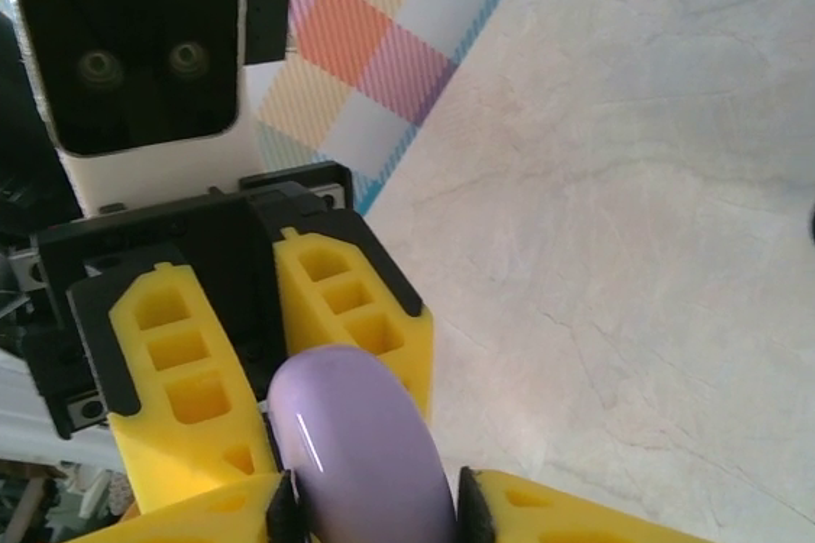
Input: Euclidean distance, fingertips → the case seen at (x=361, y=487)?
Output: 13 millimeters.
